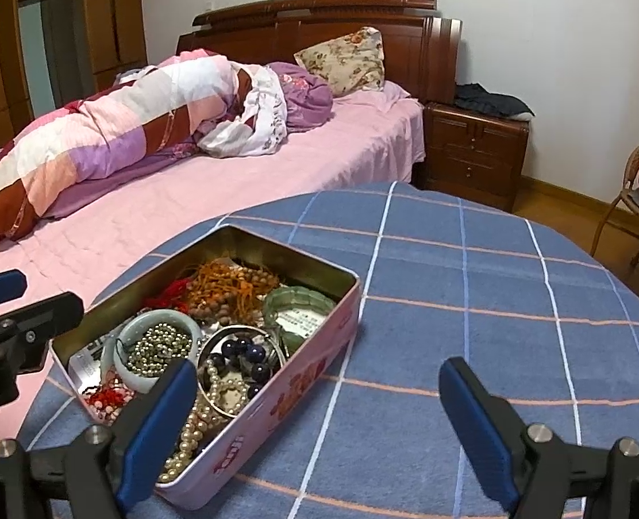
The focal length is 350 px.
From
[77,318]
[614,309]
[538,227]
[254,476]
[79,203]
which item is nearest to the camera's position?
[77,318]

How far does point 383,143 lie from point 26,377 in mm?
1225

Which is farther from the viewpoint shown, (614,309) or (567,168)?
(567,168)

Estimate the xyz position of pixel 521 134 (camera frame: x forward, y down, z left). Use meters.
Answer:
(1.377, -0.588, -0.942)

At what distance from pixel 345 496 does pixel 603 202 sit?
2306mm

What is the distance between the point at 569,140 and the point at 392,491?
2.148 meters

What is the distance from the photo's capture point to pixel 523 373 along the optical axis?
0.229 m

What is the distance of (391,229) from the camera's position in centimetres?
38.1

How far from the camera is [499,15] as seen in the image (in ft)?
4.561

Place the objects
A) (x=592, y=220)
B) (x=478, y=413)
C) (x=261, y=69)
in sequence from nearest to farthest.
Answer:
1. (x=478, y=413)
2. (x=261, y=69)
3. (x=592, y=220)

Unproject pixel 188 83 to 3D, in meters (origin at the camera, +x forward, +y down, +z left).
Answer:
(0.907, -0.527, 0.388)

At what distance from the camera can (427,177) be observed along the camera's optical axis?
174.2 centimetres

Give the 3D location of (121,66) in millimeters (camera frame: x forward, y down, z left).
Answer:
(2404, -1707, 1726)

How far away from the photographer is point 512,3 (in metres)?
1.311

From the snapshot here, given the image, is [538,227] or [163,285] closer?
[163,285]

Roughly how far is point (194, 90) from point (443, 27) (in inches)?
52.08

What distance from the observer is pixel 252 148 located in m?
1.012

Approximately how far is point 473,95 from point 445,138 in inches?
13.18

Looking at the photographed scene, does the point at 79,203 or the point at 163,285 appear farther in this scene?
the point at 79,203

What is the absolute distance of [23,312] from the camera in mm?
111

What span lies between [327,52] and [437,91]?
0.605m

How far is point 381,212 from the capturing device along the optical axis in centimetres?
40.6

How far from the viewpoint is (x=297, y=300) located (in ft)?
0.948
